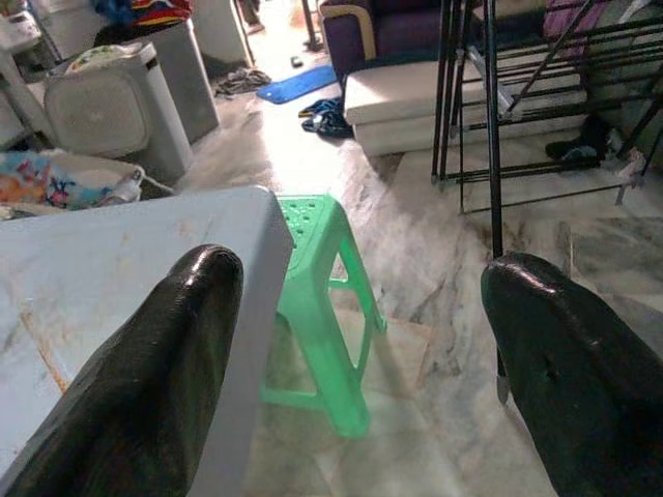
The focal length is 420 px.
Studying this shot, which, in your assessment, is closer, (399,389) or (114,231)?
(114,231)

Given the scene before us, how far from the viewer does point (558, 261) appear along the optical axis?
1096 millimetres

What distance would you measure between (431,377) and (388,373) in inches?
3.72

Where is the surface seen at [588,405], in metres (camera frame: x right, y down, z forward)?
(0.039, 0.024, 0.064)

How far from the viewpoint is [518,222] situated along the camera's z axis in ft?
4.054

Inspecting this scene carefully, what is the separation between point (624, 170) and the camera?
4.213 ft

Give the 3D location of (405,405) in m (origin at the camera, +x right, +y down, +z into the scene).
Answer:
(0.146, 0.335, 0.895)

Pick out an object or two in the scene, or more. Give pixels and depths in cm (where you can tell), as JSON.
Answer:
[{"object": "grey table", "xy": [105, 269], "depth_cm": 26.0}, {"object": "dark purple armchair", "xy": [399, 28]}]

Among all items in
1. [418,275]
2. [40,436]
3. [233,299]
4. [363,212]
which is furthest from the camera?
[363,212]

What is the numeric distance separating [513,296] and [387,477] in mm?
829

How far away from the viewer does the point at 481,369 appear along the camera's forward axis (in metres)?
0.924

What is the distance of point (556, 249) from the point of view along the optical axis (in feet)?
3.709

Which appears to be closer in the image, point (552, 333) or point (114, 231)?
point (552, 333)

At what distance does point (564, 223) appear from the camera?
1.201 m

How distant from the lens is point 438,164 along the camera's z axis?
4.907 ft

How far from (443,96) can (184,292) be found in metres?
1.161

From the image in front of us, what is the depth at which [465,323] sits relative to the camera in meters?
1.021

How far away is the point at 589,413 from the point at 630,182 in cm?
147.5
